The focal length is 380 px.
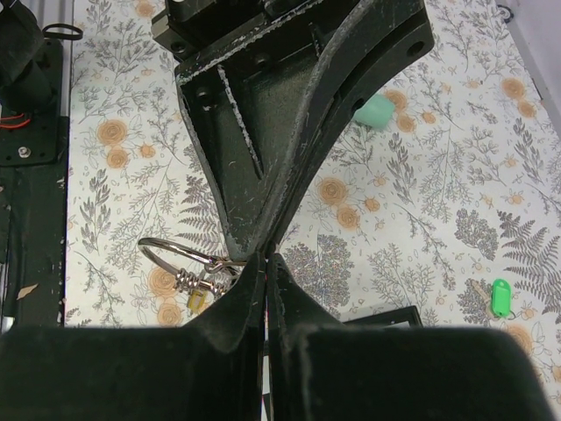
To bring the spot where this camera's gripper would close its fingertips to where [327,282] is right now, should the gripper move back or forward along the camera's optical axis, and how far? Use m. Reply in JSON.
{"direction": "forward", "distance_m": 0.311}

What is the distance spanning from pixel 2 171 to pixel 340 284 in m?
0.442

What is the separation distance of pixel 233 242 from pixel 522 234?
497 millimetres

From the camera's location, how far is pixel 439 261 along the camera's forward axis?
19.15 inches

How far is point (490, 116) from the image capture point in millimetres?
579

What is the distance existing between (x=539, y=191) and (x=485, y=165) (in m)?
0.083

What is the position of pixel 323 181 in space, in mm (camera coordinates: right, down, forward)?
(57, -38, 508)

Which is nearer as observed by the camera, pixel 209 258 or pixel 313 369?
pixel 313 369

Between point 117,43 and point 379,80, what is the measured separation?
0.519 m

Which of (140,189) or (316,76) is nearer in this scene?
(316,76)

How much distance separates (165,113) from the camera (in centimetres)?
51.7

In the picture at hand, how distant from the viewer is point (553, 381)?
1.474ft

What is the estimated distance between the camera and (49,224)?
44.5cm

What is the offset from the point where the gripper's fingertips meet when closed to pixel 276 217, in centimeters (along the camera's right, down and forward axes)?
(0.4, -1.7, 0.2)

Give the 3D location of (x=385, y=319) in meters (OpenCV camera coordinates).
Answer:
(0.118, 0.123, 0.430)

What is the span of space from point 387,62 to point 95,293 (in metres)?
0.403

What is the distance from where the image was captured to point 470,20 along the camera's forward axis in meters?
0.648

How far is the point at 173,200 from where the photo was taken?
47.5 centimetres

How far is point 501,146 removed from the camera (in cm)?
56.2

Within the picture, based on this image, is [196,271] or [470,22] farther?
[470,22]

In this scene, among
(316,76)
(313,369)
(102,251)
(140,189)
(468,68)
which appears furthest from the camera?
(468,68)

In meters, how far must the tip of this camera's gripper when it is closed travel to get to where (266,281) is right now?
0.036

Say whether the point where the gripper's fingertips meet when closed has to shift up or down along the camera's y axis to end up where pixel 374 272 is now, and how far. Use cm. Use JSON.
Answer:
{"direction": "down", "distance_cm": 5.7}

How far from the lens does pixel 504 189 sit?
21.11 inches

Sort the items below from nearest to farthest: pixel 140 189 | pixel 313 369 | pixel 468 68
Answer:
pixel 313 369
pixel 140 189
pixel 468 68

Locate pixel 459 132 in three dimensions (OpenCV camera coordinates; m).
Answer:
(0.262, -0.113, 0.561)

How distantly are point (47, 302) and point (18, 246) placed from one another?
7.8cm
